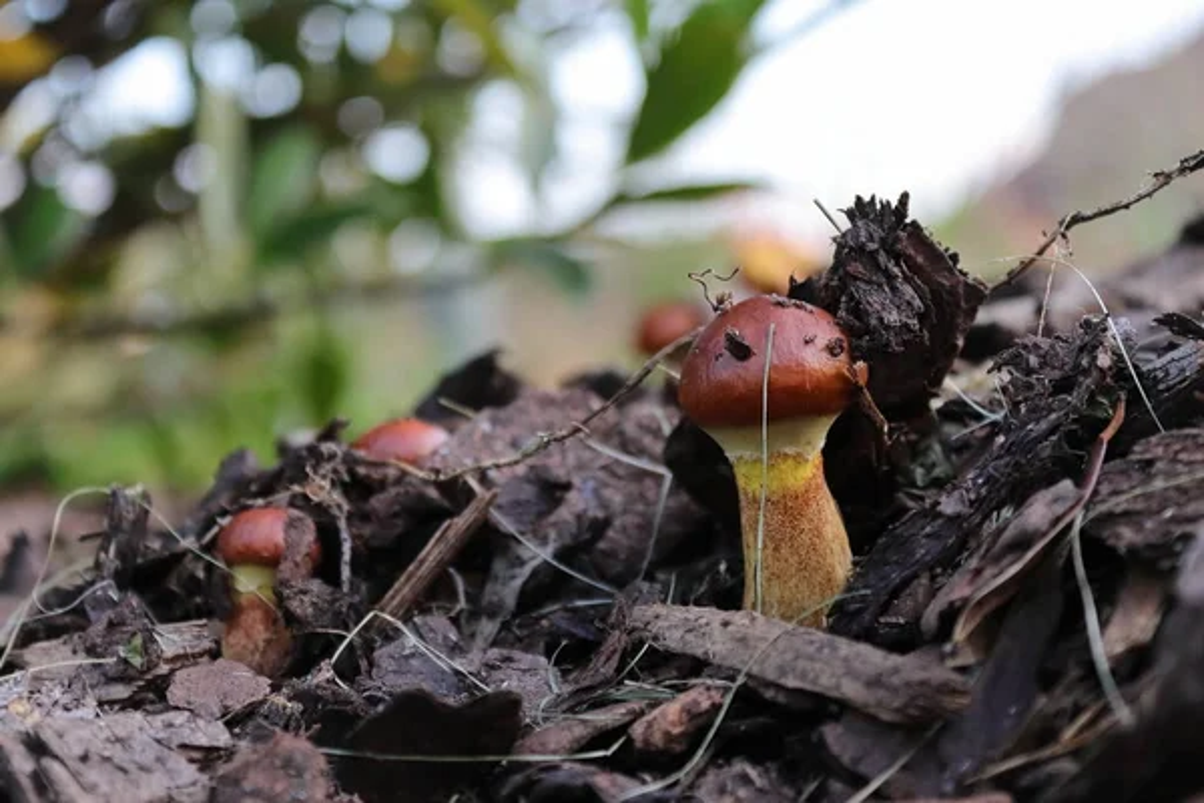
The yellow mushroom stem near (787, 518) has a depth from the camera of 333 millimeters.
The estimated depth of the thin stick near (763, 468) from the camera is 329 millimeters.
In camera coordinates, the piece of bark near (805, 661) has a depth of 295 millimeters.
Measured from the camera, the brown mushroom cap near (791, 368) is 314 millimeters away.
